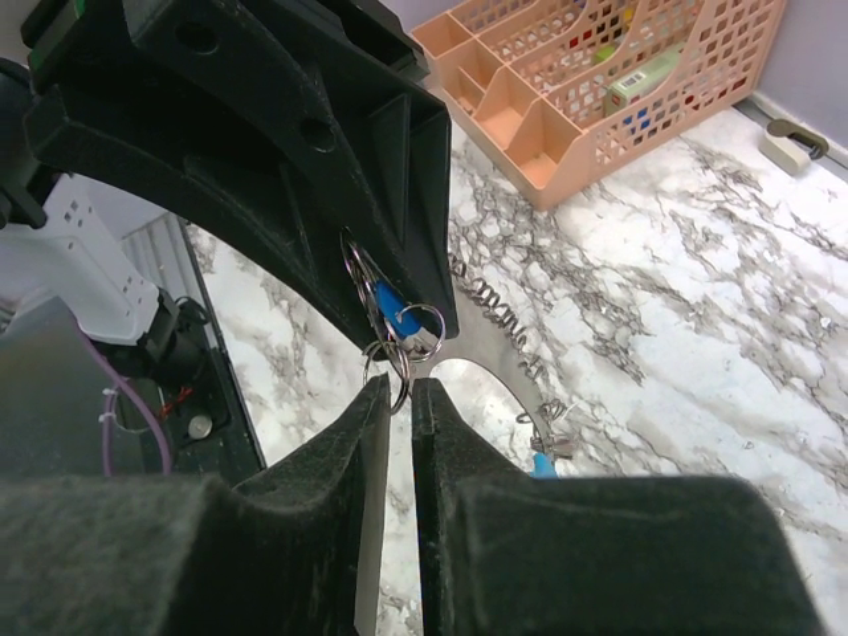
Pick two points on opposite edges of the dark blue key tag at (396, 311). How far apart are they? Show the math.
Actual span ≈ 1.9 cm
Edge pixels: (376, 285), (413, 334)
Apparent span = √((413 - 376)² + (334 - 285)²) = 61 px
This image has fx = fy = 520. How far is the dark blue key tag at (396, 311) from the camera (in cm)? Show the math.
Distance from the camera = focal length × actual span / apparent span = 520 × 1.9 / 61 = 16.2 cm
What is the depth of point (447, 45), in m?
0.76
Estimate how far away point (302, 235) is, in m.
0.17
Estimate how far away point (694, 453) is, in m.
0.47
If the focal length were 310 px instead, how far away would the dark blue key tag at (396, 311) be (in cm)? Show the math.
Distance from the camera = focal length × actual span / apparent span = 310 × 1.9 / 61 = 9.7 cm
